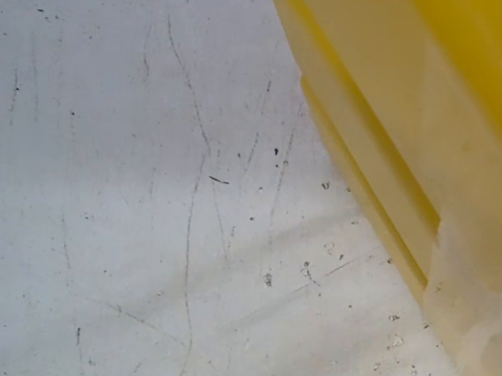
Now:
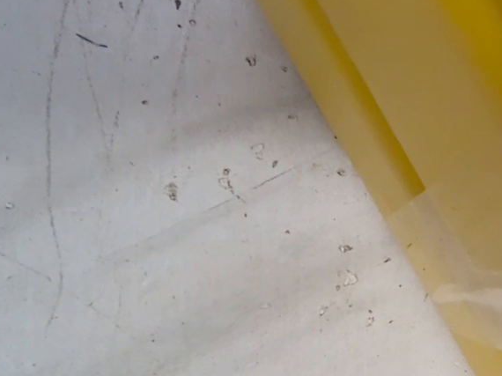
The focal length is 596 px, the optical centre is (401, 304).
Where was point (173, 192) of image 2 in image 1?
[269, 280]
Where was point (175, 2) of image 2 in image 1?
[274, 150]
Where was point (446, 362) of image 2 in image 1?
out of view
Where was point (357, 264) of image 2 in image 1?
[403, 330]
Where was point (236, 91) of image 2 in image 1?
[314, 207]
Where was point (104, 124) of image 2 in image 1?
[224, 235]
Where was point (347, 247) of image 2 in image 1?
[395, 317]
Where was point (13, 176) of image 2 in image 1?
[164, 273]
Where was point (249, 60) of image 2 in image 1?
[324, 185]
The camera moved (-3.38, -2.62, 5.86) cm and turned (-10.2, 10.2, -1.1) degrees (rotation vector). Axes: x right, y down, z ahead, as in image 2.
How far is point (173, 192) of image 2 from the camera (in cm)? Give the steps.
Same point in image 1: (269, 280)
Lens distortion: small, but non-square pixels can throw off triangulation
Depth by eye ≈ 21.4 cm
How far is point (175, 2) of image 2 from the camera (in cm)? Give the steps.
Same point in image 1: (274, 150)
Lens distortion: small, but non-square pixels can throw off triangulation
Depth by eye ≈ 21.2 cm
